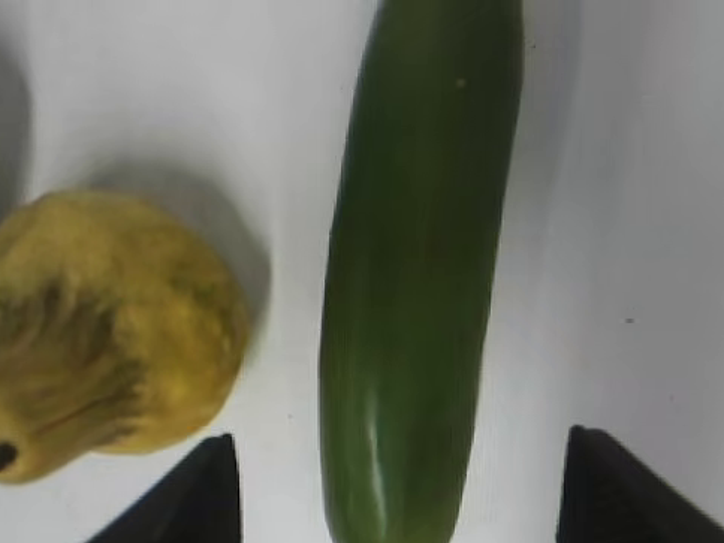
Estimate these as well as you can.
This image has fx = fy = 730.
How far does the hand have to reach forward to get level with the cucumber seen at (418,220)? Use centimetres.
7.5 centimetres.

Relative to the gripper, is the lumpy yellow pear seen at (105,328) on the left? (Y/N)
Y.

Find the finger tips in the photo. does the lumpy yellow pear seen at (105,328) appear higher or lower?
Higher.

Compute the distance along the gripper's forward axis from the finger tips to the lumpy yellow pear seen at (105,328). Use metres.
0.058 metres.

